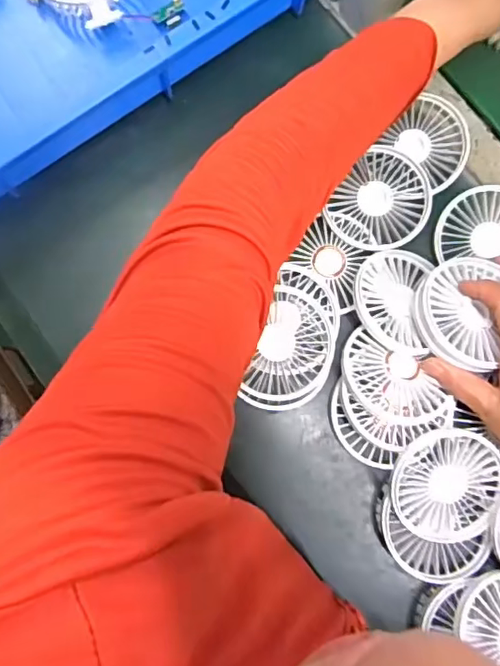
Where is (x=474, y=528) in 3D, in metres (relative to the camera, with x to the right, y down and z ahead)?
(0.172, 0.149, 0.441)

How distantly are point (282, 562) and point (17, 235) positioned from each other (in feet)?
1.118

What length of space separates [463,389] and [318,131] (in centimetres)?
22.2

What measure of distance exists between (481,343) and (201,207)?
251 millimetres

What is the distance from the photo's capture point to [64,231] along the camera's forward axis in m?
0.474

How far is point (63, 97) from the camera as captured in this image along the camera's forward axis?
461 mm

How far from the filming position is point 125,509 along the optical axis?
6.65 inches

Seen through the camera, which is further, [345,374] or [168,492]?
[345,374]

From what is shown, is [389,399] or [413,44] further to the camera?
[389,399]

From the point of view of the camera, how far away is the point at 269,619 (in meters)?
0.251

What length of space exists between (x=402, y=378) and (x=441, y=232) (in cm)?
12.4

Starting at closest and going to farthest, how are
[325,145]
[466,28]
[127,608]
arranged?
[127,608]
[325,145]
[466,28]

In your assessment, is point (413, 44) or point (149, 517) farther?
point (413, 44)

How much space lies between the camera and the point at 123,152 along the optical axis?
471 millimetres

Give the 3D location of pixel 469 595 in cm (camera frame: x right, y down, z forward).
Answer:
(16.0, 19.2, 42.3)

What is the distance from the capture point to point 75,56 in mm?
461

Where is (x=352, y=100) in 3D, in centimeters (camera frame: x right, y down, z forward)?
(6.2, -14.4, 32.8)

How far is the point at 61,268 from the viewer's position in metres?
0.481

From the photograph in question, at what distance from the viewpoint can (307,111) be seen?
0.322 m

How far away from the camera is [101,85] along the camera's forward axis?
0.459 meters

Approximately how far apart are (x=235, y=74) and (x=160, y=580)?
44.1cm

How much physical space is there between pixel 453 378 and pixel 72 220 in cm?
34.6

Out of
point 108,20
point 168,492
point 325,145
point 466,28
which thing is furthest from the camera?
point 108,20
